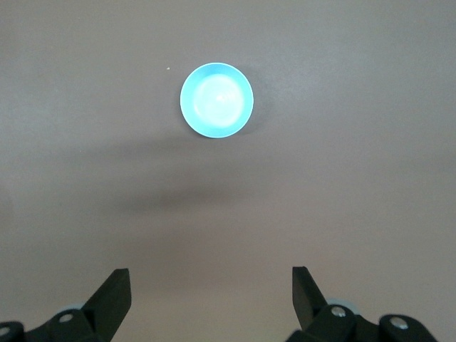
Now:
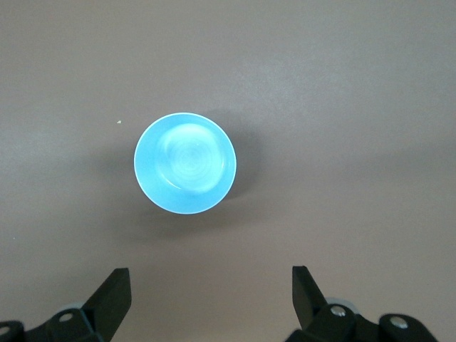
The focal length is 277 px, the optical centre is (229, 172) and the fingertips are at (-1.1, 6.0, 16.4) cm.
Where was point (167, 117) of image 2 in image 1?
[208, 65]
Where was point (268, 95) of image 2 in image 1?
[280, 59]
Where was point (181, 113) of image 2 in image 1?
[218, 63]
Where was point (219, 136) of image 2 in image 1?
[242, 85]
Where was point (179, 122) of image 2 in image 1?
[214, 72]
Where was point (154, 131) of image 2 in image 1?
[196, 76]
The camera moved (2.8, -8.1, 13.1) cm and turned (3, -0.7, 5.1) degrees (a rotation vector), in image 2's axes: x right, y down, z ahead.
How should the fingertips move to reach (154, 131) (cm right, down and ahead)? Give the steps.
Same point in image 1: (196, 76)
Lens distortion: small
Corrected for the turn = (196, 76) rotated by (-3, 0.7, -5.1) degrees = (192, 95)
Parallax in x = 192 - 154 = 38 px
Pixels from centre = 192 - 229 = -37 px
Depth = (focal length * move right - pixels from centre * move ahead) / parallax = (277 * 2.8 - (-37) * 13.1) / 38 = (775.6 - (-484.7)) / 38 = 1260.3 / 38 = 33.2 cm
Right of the camera = (x - centre x) * depth / focal length = (154 - 229) * 33.2 / 277 = -9.0 cm
Down from the camera = (y - centre y) * depth / focal length = (131 - 172) * 33.2 / 277 = -4.9 cm
Offset = (right, down, depth) - fingertips = (-9.0, -4.9, 33.2) - (-1.1, 6.0, 16.4) = (-7.9, -10.9, 16.8) cm
If I closed now, would that point be between the fingertips? no
